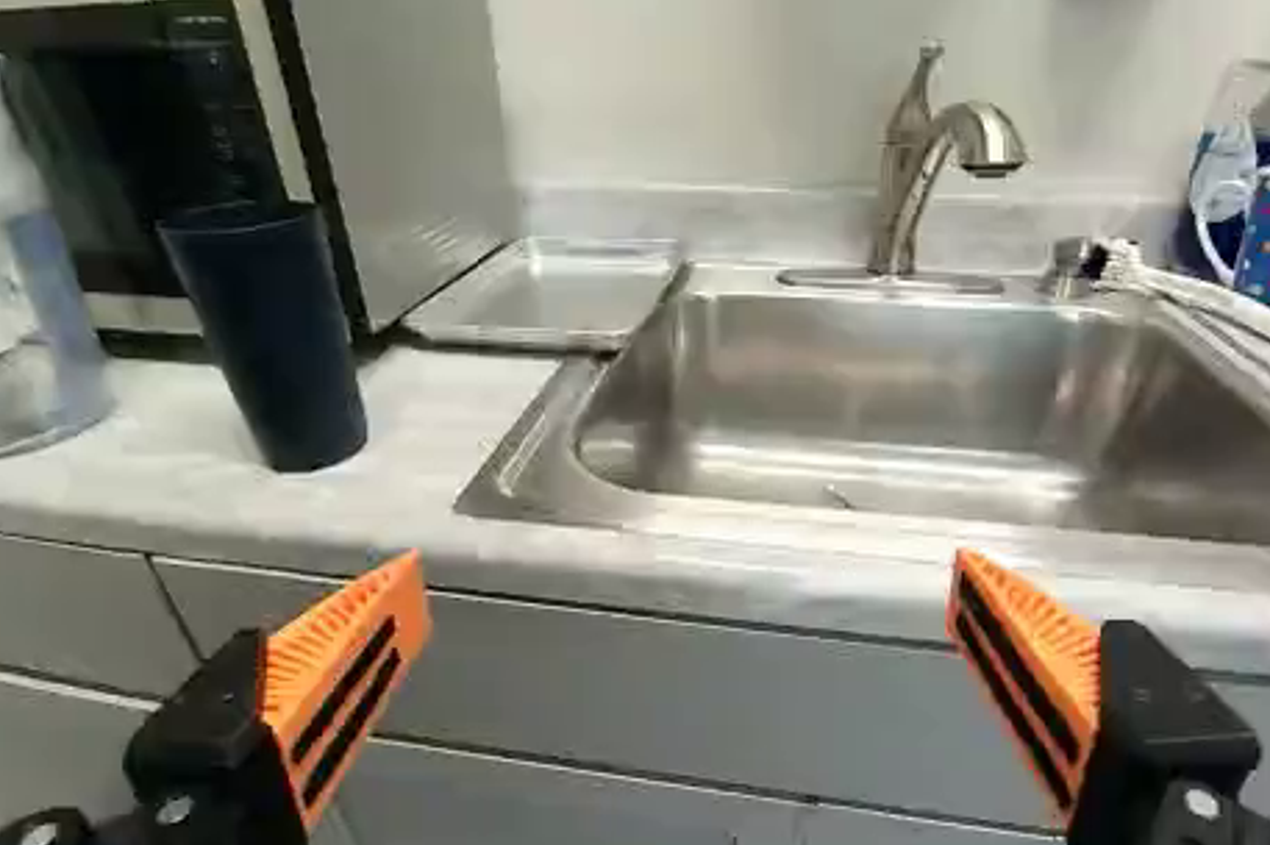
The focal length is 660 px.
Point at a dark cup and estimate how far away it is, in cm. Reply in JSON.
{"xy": [251, 265], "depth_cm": 37.8}
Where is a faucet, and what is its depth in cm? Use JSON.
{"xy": [974, 134], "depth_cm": 53.5}
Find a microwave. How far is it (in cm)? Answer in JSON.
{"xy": [215, 70], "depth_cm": 45.7}
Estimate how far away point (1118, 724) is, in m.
0.111
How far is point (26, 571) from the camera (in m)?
0.457
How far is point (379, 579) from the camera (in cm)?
16.0
